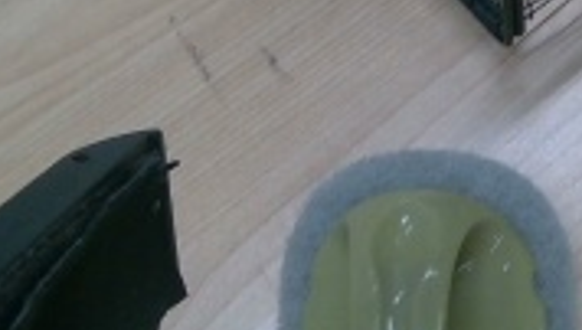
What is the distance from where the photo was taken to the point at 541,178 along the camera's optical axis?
0.655 feet

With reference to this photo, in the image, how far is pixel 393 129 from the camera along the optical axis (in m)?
0.22

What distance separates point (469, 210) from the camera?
0.17m

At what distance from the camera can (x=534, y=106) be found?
0.672 ft

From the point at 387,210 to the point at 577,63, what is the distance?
0.276ft

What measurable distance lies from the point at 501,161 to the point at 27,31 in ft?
0.57

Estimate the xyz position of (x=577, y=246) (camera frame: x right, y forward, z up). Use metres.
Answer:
(0.081, 0.192, -0.023)

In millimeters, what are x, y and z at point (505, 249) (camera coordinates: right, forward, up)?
(52, 168, -21)

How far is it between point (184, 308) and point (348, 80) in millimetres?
86

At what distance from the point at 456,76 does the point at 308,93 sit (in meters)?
0.05

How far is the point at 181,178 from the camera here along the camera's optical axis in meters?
0.24

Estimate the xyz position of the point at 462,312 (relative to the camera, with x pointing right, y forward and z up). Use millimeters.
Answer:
(40, 161, -34)

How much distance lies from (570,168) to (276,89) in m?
0.10

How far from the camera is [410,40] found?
0.22 metres

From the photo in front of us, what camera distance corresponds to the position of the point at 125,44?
25.5cm

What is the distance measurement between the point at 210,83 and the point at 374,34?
57 mm

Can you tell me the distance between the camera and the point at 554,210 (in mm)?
196

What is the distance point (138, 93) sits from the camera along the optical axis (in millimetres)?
249

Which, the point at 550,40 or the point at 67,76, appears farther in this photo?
the point at 67,76
